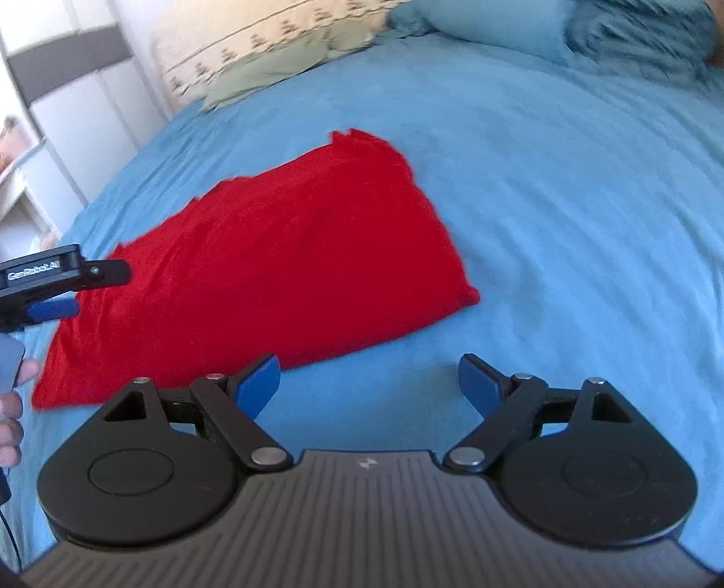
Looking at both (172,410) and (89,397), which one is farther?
(89,397)

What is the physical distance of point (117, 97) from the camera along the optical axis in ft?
3.19

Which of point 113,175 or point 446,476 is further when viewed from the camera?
point 113,175

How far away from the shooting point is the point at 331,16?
1.12m

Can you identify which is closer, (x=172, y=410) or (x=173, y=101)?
(x=172, y=410)

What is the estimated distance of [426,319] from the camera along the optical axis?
0.607 feet

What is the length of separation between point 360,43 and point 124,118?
1040mm

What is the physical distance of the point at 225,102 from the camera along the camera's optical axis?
1.01 metres

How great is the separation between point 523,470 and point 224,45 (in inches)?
68.05

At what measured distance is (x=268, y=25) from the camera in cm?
111.2

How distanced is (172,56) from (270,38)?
0.51 metres

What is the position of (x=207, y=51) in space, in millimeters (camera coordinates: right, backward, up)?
(-753, -1145, 1102)

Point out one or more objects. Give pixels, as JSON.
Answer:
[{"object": "white cabinet", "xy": [68, 118]}]

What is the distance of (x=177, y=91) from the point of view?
1.25 m

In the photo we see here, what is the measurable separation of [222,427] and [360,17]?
1633 millimetres

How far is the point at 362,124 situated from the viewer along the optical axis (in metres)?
0.43

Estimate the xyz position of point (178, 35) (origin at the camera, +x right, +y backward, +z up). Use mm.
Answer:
(-904, -1059, 1199)

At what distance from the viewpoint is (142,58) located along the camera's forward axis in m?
1.09
